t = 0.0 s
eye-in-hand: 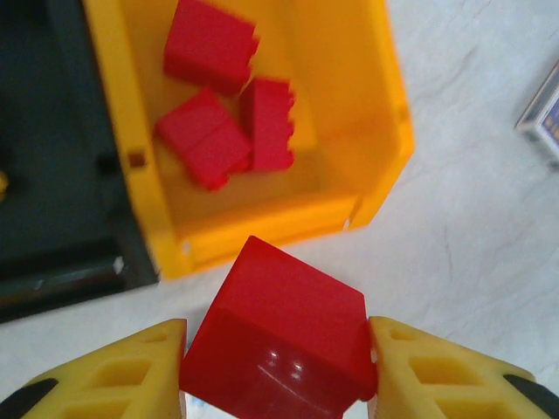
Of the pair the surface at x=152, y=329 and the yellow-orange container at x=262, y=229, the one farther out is the yellow-orange container at x=262, y=229.
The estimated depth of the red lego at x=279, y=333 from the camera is 2.9 inches.
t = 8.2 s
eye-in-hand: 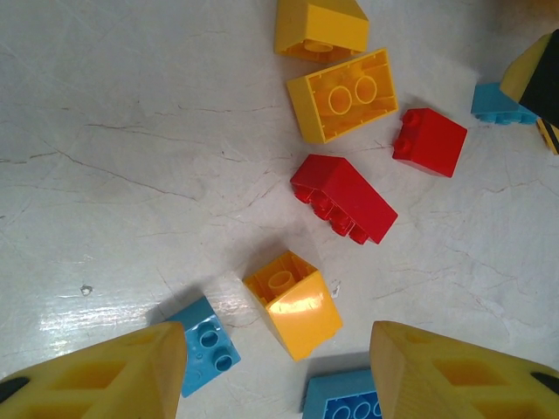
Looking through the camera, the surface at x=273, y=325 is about 6.4 inches away.
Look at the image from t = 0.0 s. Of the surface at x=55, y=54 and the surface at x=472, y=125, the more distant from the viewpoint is the surface at x=472, y=125.
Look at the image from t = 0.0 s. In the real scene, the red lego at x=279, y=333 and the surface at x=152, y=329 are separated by 1.3 inches, point to point.
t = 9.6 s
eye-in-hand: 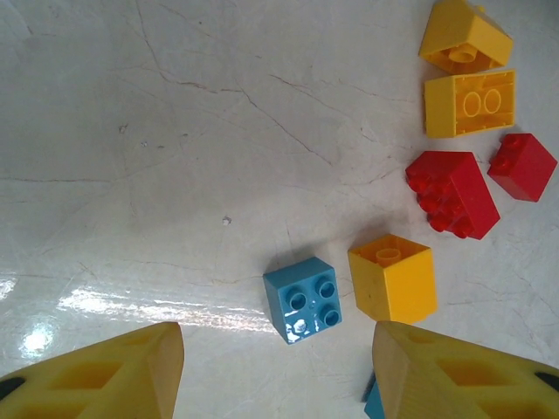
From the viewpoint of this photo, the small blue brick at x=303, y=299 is 6.5 inches away.
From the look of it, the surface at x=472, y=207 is 7.2 inches from the camera.
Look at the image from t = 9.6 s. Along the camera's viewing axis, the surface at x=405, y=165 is 7.9 inches out.
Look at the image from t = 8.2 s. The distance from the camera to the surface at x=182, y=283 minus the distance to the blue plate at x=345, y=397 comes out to -1.2 inches.
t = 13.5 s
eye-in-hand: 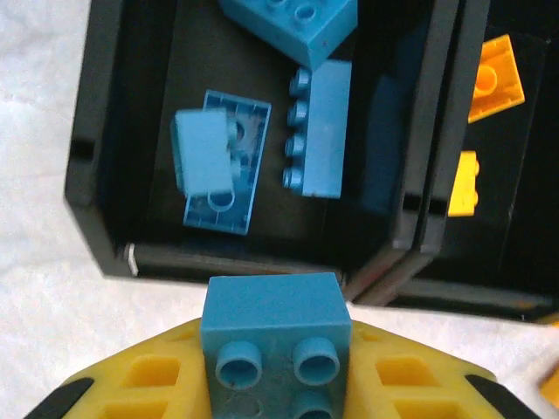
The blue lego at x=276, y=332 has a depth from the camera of 2.7 inches.
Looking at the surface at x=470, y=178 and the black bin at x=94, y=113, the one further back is the surface at x=470, y=178.
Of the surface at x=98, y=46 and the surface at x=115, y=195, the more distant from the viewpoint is the surface at x=115, y=195.
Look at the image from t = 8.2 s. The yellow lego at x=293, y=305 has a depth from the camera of 6.4 inches.
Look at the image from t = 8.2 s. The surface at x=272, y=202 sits 7.2 inches from the camera.
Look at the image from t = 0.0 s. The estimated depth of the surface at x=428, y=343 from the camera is 2.9 inches.
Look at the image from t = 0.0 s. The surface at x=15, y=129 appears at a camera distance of 6.7 inches.
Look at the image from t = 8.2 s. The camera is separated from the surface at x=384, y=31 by 7.5 inches.
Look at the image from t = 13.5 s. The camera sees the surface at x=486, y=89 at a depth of 6.5 inches.
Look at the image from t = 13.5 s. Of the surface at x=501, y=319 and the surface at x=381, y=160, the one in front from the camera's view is the surface at x=381, y=160.
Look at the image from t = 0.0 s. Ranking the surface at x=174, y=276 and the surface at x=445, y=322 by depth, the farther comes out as the surface at x=445, y=322.
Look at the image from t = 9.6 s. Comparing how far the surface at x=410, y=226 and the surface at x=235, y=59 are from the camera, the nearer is the surface at x=235, y=59.
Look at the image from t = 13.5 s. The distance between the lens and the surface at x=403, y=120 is 5.1 inches.
